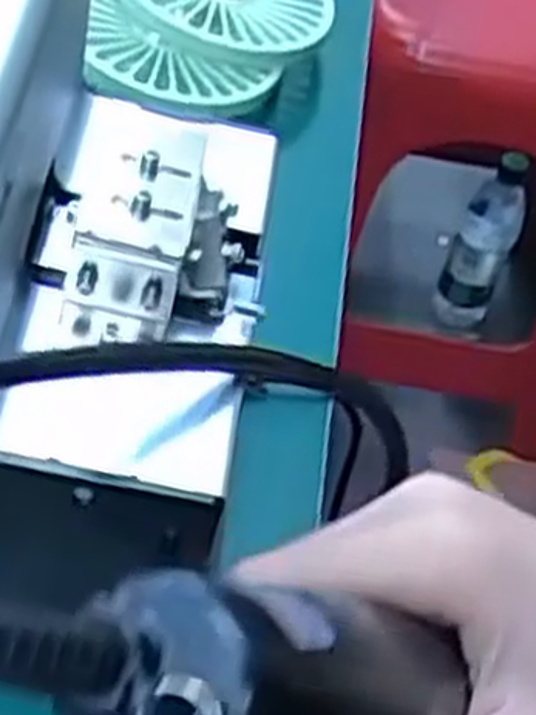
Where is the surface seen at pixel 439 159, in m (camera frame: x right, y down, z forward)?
(0.182, -0.209, 1.367)

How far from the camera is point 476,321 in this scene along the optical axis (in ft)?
4.958

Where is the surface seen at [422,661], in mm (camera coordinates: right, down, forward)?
(33, 65, 259)

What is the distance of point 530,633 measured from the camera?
0.884 ft

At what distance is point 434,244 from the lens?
143.9 cm

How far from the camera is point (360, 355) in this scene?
124.7 centimetres

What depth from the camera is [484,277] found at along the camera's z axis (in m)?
1.467

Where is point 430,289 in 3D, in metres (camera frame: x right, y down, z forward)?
(0.188, -0.076, 1.475)

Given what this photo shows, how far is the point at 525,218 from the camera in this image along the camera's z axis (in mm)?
1414

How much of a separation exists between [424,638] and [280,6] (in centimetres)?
28.8

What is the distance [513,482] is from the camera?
1.258 meters

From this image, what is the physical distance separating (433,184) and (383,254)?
4.07 inches

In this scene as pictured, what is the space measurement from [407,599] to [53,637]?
11.8cm

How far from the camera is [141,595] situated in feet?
0.596

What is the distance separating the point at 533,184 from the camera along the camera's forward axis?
4.532 ft
